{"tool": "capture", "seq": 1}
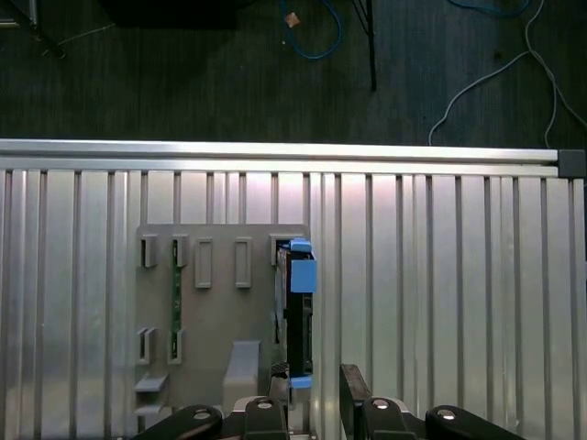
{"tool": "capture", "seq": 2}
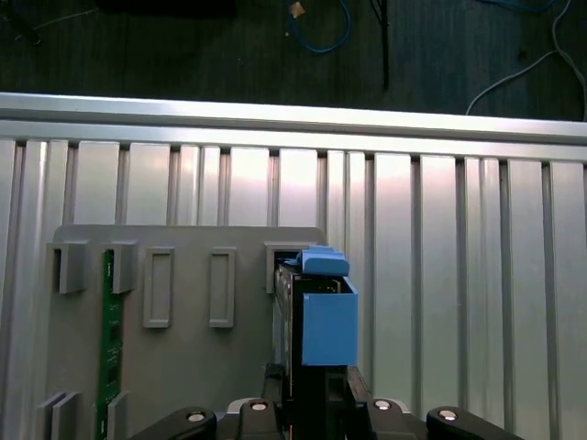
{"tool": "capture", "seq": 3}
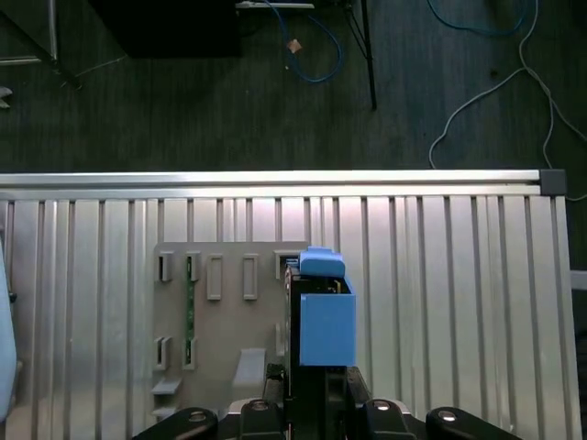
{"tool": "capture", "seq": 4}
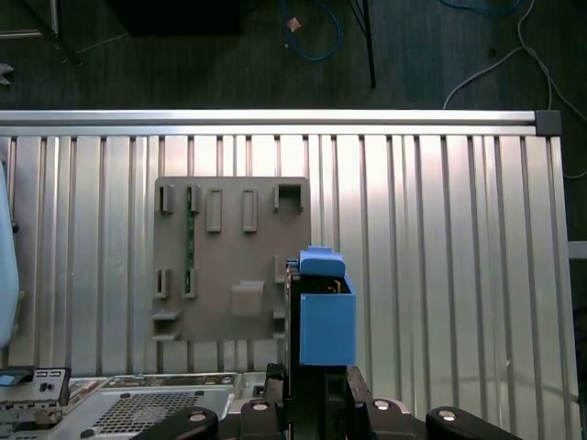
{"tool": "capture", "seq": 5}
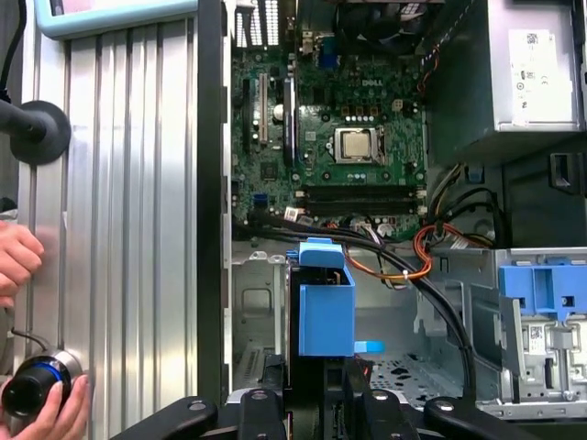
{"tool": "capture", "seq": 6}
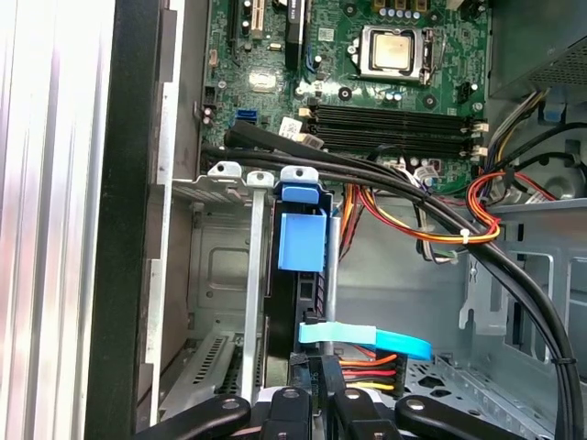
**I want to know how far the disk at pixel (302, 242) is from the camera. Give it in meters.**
roughly 0.167m

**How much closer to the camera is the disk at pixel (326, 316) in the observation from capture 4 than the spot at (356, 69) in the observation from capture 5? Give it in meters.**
0.335m

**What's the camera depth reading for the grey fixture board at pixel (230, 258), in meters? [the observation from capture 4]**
roughly 0.482m

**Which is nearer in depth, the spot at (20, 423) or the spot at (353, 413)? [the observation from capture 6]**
the spot at (353, 413)

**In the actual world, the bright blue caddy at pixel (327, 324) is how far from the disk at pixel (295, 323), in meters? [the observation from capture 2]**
roughly 0.012m

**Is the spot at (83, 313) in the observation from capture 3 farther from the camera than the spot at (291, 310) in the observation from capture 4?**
yes

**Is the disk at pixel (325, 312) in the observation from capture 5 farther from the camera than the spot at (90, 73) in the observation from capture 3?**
no

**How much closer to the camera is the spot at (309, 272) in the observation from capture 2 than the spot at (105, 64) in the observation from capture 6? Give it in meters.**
0.186m

